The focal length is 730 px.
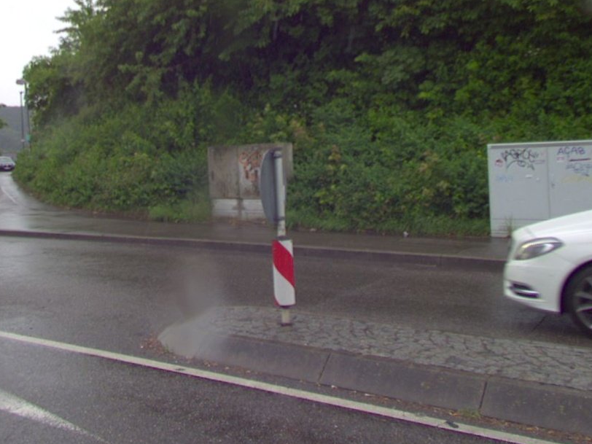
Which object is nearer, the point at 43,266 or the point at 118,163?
the point at 43,266

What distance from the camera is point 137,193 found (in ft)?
53.1

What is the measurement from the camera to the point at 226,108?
17.2 m

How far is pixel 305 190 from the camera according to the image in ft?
47.4

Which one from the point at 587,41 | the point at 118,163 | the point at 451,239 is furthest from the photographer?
the point at 118,163

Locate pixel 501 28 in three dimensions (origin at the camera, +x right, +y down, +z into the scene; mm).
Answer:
(4132, -3875, 15486)

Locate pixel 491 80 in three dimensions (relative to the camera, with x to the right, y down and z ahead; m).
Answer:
(4.02, -2.90, 15.99)

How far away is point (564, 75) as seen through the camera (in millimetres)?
15634

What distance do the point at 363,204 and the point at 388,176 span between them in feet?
2.51

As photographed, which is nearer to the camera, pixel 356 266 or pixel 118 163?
pixel 356 266

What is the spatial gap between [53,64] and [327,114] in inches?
742

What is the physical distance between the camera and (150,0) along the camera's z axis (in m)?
16.6

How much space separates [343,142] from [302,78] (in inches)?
133

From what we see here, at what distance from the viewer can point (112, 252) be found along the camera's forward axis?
11621 millimetres

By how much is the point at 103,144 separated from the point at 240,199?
20.7 ft

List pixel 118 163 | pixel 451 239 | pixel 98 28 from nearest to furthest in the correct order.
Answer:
pixel 451 239 → pixel 118 163 → pixel 98 28

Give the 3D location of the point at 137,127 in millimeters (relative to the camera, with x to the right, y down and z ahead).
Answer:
(-4387, -2550, 19747)

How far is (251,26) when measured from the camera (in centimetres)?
1636

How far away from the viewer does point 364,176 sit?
14.0 metres

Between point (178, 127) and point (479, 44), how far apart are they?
275 inches

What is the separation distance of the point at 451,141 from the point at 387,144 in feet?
3.96

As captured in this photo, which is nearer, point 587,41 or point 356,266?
point 356,266

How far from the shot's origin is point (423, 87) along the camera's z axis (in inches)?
616
